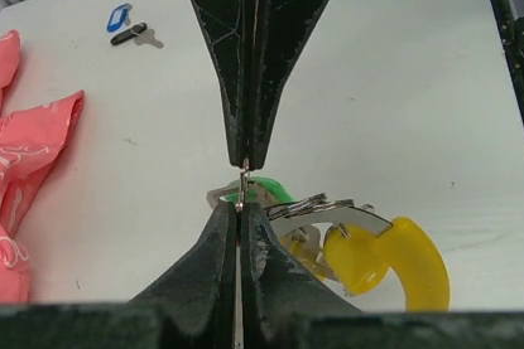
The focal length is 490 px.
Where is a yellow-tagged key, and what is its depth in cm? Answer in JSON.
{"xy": [404, 247], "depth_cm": 16.6}
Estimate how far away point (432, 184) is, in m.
0.296
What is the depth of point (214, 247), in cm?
10.5
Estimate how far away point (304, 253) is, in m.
0.184
